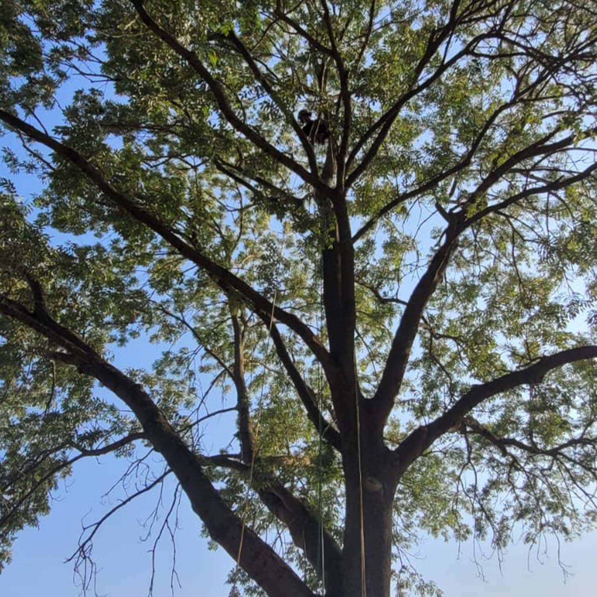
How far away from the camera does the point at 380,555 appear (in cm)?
288

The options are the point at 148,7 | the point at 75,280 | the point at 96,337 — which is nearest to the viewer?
the point at 148,7

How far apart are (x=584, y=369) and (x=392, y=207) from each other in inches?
88.7

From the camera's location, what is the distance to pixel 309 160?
374 centimetres

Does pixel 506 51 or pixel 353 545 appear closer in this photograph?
pixel 353 545

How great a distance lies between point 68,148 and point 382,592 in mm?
3118

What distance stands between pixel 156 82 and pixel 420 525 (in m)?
4.94

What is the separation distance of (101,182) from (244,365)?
8.64 feet

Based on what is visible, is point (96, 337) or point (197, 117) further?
point (96, 337)

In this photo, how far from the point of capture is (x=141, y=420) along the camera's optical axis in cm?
331

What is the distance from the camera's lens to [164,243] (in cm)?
457

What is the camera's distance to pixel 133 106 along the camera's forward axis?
3.11m

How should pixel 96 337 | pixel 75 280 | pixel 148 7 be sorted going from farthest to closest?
pixel 96 337 > pixel 75 280 > pixel 148 7

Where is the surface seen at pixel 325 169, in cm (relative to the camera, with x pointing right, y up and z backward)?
(26, 125, -464)

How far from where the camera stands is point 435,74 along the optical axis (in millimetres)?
3430

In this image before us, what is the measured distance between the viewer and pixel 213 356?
474cm

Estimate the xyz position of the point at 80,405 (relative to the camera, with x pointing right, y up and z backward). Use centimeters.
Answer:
(-190, -94, -420)

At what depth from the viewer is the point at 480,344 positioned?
4.30m

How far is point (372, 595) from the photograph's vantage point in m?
2.76

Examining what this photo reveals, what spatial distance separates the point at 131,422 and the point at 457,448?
3219mm

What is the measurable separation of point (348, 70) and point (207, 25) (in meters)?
1.04

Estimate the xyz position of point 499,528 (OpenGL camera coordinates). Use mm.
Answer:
(1918, -2199, -4586)
